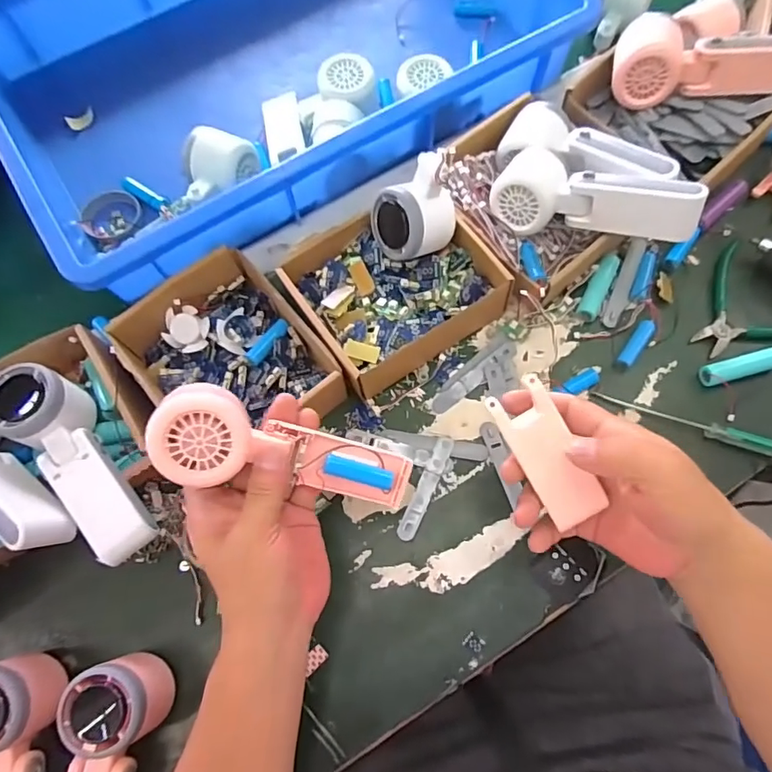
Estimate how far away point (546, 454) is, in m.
0.32
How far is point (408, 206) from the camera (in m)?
0.40
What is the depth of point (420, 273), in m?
0.43
